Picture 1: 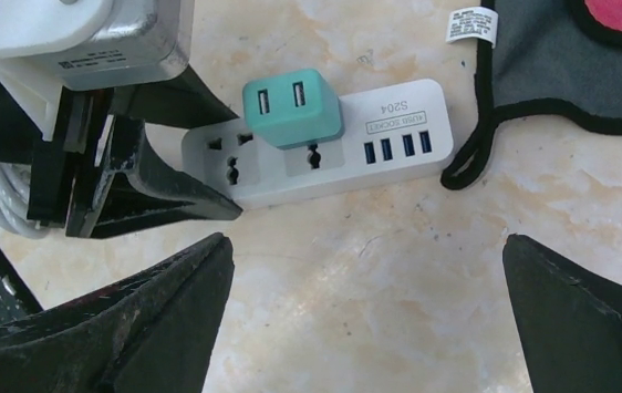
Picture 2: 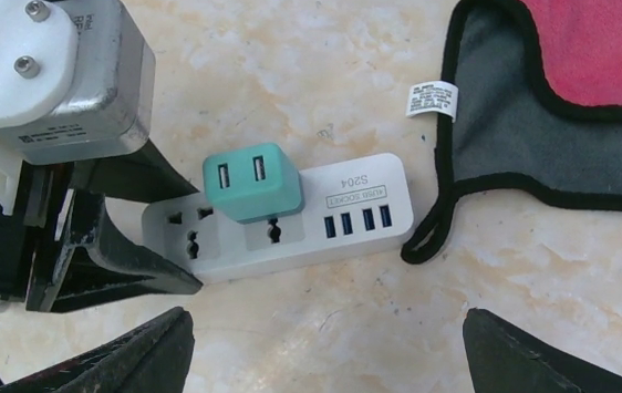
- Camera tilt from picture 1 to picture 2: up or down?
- Up.
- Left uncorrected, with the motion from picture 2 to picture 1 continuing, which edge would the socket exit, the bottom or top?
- Top.
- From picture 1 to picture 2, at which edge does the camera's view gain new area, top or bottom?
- Top.
